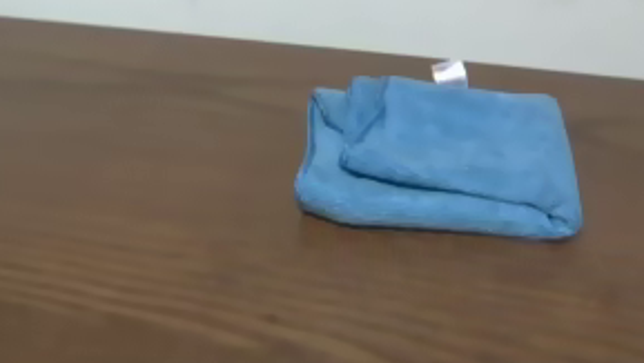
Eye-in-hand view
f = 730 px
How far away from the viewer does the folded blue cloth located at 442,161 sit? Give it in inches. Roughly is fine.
16 inches from the camera.
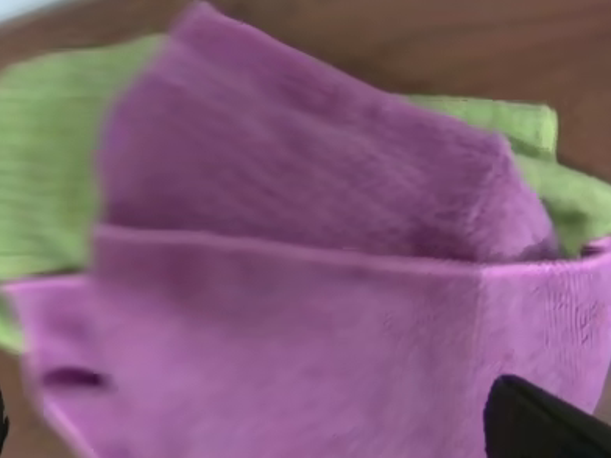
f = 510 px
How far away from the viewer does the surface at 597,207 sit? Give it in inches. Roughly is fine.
10 inches from the camera.
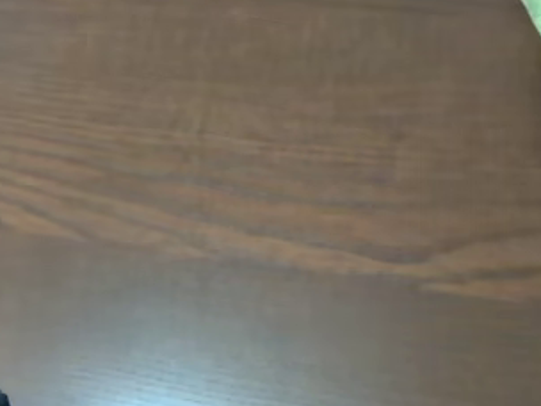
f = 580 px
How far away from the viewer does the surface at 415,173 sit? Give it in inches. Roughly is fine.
15 inches from the camera.
